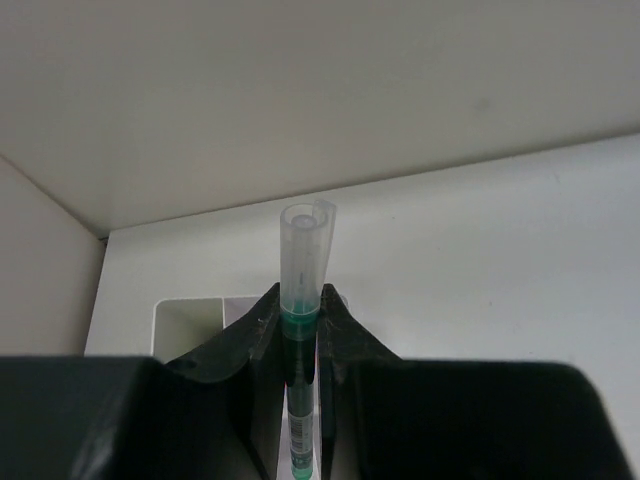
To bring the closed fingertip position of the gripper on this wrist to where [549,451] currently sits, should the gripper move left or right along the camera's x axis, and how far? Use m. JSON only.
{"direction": "right", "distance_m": 0.023}

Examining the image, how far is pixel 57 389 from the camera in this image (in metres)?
0.032

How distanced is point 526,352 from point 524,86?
0.260 meters

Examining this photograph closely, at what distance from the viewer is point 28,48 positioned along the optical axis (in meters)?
0.307

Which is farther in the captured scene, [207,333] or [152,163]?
[152,163]

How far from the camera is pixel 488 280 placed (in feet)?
1.309

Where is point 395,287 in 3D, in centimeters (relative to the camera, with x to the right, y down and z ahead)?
(8.4, 4.4, 41.4)

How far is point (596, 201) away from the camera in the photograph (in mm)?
419

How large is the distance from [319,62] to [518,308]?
0.979 feet

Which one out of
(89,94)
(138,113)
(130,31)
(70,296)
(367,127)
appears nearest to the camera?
(130,31)

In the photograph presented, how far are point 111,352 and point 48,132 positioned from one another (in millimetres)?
242

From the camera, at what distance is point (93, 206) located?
18.89 inches

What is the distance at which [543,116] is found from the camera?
0.426 metres

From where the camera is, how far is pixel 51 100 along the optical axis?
347 millimetres

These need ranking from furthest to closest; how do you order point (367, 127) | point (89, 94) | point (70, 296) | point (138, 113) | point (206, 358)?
point (70, 296), point (367, 127), point (138, 113), point (89, 94), point (206, 358)

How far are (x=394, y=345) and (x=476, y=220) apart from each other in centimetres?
17.0

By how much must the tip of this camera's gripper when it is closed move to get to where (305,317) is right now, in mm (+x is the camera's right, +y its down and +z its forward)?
(2, 3, -38)

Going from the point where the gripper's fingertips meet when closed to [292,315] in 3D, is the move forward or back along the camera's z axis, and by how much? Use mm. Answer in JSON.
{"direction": "back", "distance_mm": 38}

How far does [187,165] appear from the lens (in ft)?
1.426

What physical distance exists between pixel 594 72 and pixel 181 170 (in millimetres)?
440

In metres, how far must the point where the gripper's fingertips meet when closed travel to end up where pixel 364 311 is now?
0.270

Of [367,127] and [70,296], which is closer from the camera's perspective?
[367,127]

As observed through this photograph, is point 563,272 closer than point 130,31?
No

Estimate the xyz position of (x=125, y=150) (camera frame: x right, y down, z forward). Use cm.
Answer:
(-20.0, -10.0, 40.7)

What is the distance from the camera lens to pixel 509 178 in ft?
1.490

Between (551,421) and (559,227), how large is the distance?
17.85 inches

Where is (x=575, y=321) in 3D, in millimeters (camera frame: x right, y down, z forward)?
(244, 71, 363)
